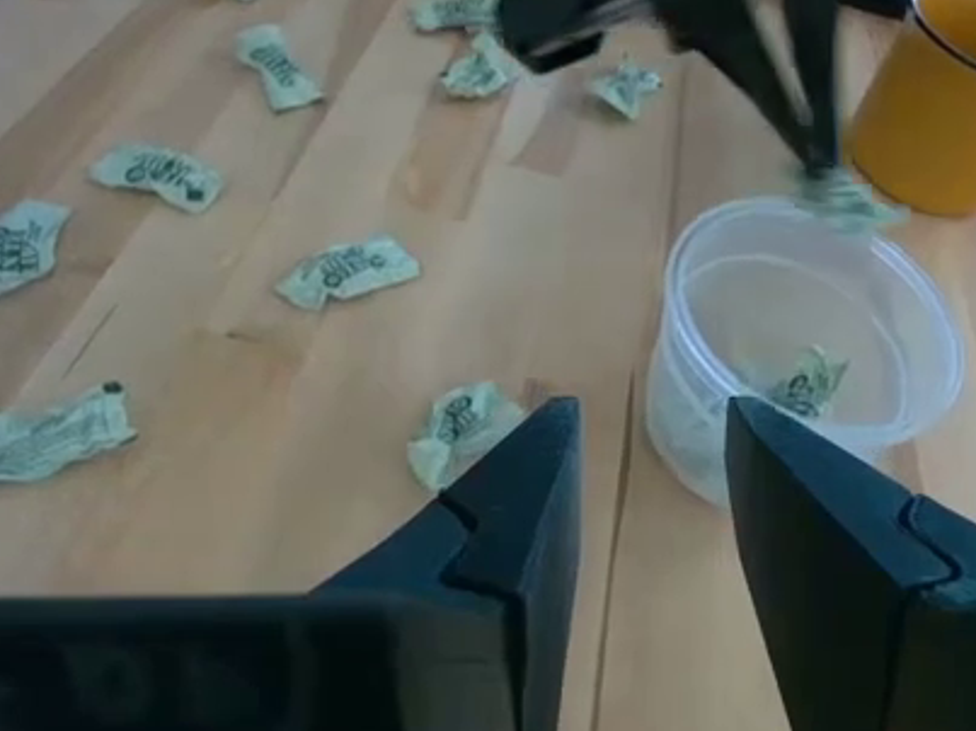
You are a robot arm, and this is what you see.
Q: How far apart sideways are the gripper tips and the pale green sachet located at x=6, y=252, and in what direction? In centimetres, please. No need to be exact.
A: From here, 24 cm to the left.
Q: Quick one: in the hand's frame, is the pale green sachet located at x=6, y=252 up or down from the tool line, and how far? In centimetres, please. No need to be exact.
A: The TCP, moving up or down in gripper coordinates to center on the pale green sachet located at x=6, y=252, needs to go 3 cm down.
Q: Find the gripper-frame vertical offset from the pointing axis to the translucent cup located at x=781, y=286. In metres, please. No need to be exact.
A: The TCP, moving up or down in gripper coordinates to center on the translucent cup located at x=781, y=286, needs to go 0.05 m down.
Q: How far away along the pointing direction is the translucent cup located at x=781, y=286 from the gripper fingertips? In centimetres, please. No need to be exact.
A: 21 cm ahead.
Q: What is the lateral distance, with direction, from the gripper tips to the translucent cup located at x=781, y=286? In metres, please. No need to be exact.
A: 0.06 m to the right to line up with the translucent cup located at x=781, y=286.
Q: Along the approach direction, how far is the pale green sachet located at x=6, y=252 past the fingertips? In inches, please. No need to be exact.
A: About 8 in along the axis.
